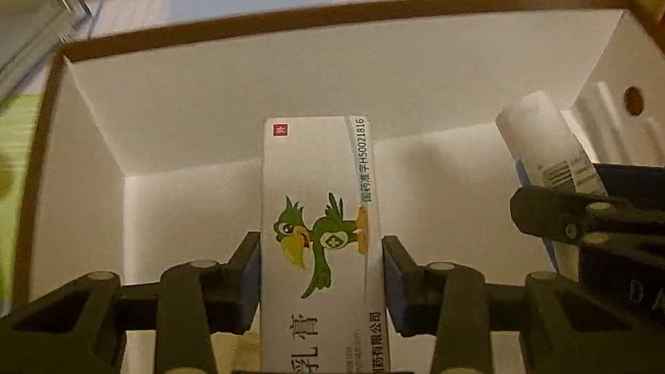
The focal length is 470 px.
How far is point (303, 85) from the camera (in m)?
0.25
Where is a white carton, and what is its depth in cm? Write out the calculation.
Position in the image: (321, 246)
Edges: (261, 246), (380, 244)
Size in the image = √((380 − 261)² + (246 − 244)²) = 119 px
True size ≈ 3.6 cm
Depth = focal length × true size / size in the image = 470 × 3.6 / 119 = 14.2 cm
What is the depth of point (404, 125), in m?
0.30
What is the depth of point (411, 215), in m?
0.28
